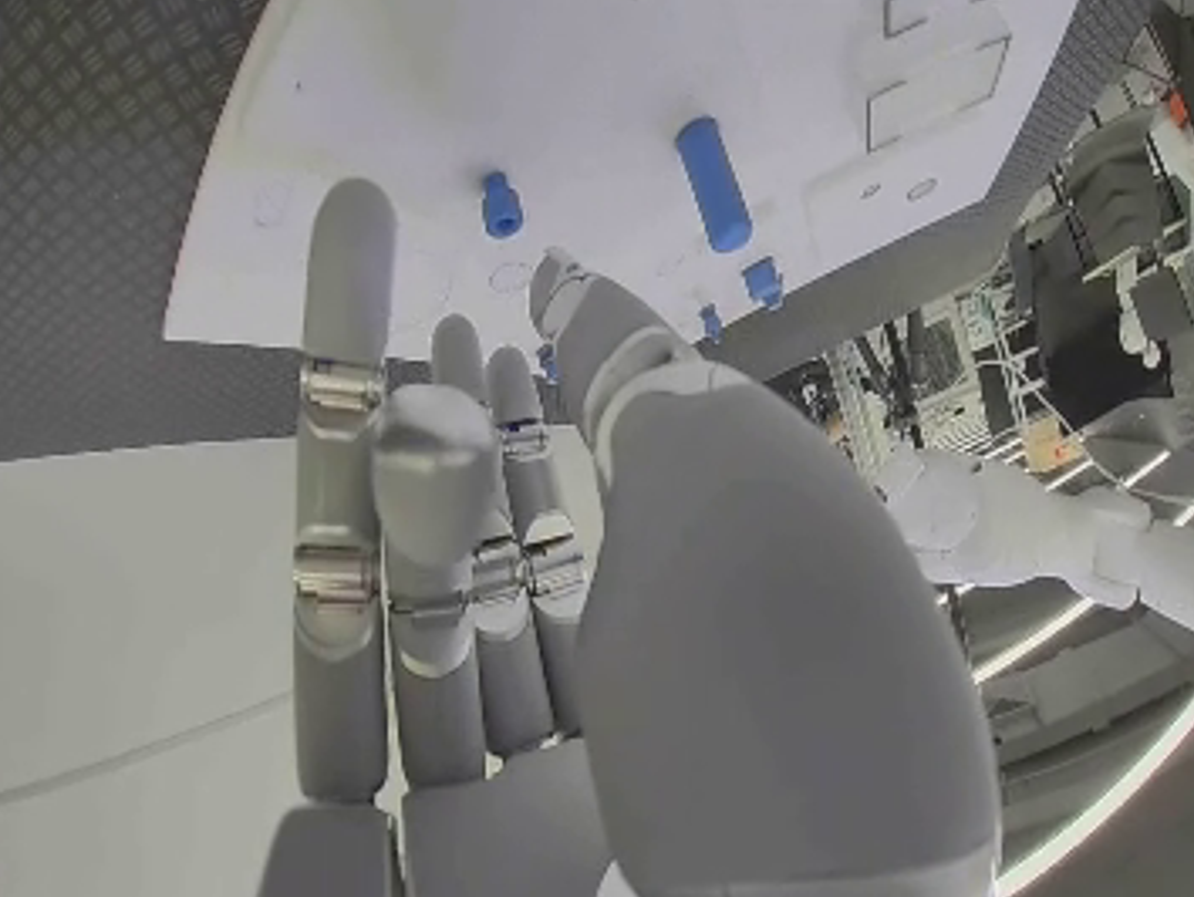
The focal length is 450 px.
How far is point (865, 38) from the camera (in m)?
0.130
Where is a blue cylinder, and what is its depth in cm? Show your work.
Pixel: (716, 187)
Edge pixels: (693, 124), (736, 248)
Apparent size = √((736 − 693)² + (248 − 124)²) = 131 px
True size ≈ 4.3 cm
Depth = focal length × true size ÷ apparent size = 450 × 4.3 ÷ 131 = 14.8 cm
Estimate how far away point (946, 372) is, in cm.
235.1
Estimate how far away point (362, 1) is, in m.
0.077
